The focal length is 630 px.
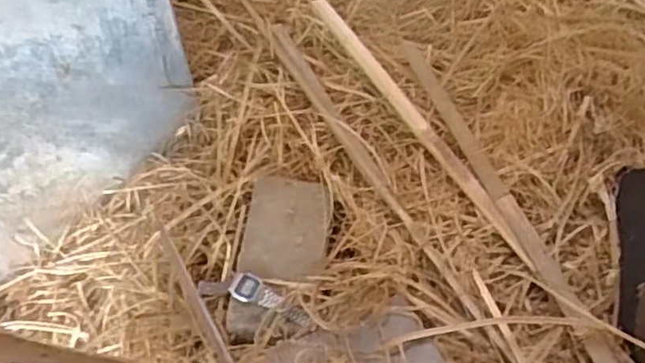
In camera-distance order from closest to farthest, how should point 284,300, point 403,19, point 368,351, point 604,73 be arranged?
1. point 368,351
2. point 284,300
3. point 604,73
4. point 403,19

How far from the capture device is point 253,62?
35.38 inches

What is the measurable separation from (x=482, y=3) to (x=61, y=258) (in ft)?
2.227

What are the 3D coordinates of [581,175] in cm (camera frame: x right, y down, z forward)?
(30.4, -0.7, 73.3)

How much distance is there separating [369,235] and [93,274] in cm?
34.3

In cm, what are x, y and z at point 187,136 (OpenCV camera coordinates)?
(-18.9, -6.2, 87.5)

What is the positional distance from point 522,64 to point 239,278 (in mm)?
449

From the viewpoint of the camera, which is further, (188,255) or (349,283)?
(188,255)

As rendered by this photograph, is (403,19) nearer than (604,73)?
No

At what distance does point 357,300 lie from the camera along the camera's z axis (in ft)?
2.137

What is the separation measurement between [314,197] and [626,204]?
0.366m

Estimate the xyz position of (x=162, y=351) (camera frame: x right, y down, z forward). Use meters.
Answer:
(-0.181, 0.192, 0.708)

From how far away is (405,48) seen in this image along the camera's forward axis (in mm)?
925

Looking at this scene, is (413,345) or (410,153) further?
(410,153)

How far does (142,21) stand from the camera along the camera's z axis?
2.418ft

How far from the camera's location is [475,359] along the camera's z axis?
25.35 inches

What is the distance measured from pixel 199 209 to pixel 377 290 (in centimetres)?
27.0

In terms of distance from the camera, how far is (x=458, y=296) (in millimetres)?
696

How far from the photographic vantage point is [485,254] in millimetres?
747

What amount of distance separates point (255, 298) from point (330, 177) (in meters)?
0.193

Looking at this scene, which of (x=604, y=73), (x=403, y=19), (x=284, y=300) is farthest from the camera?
(x=403, y=19)

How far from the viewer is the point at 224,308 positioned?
0.737 m

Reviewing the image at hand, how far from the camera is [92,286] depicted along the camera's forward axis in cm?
76.3
